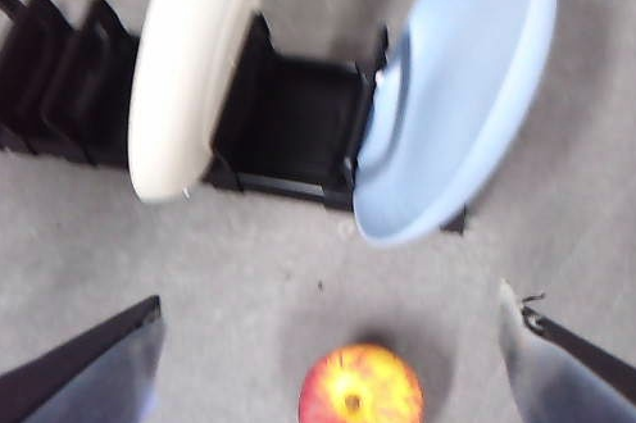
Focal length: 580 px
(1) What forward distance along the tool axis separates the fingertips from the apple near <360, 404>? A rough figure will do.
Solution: about 14cm
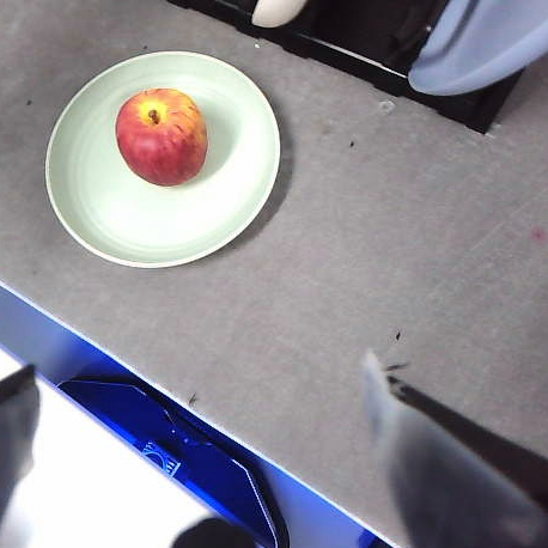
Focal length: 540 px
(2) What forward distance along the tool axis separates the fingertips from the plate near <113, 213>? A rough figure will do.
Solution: about 33cm
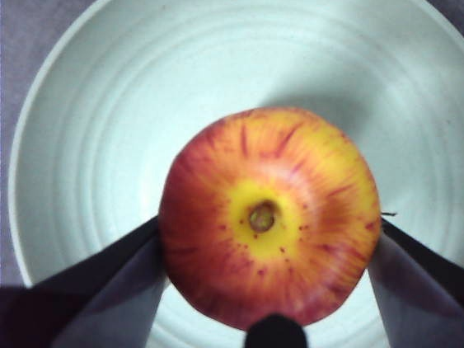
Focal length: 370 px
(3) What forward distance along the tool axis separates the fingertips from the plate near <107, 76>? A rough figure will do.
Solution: about 4cm
